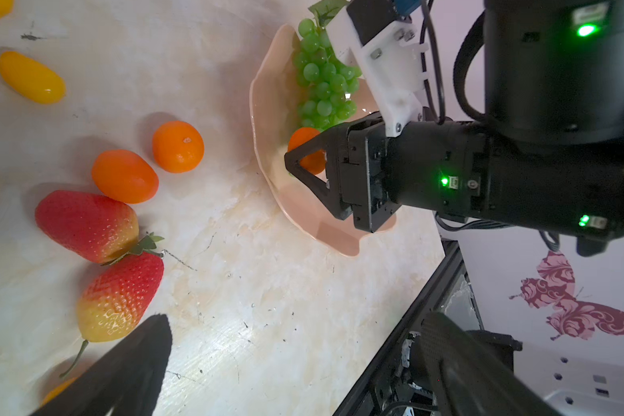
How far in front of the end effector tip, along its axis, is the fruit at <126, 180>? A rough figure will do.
104 mm
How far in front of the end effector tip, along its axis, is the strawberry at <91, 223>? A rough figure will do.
81 mm
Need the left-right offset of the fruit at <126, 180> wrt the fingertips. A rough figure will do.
115 mm to the left
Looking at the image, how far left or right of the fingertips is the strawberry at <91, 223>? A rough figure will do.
130 mm to the left
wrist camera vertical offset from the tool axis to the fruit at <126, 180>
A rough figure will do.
4 mm up
